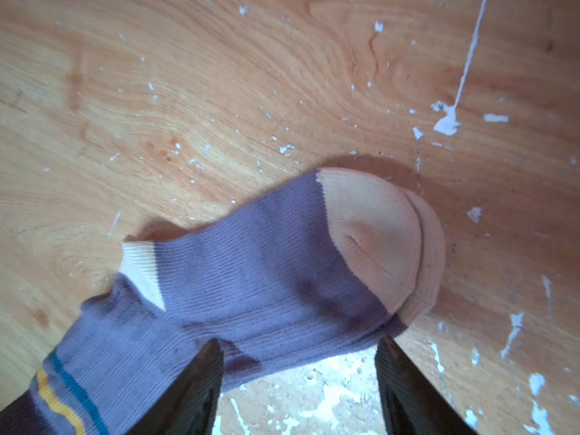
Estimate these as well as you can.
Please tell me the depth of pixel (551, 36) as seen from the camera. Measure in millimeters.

102 millimeters

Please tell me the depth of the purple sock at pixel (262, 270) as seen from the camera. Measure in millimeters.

134 millimeters

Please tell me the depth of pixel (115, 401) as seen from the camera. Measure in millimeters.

178 millimeters

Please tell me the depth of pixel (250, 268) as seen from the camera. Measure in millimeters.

136 millimeters

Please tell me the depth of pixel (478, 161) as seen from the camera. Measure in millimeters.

114 millimeters

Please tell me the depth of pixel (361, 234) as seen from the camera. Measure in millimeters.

117 millimeters

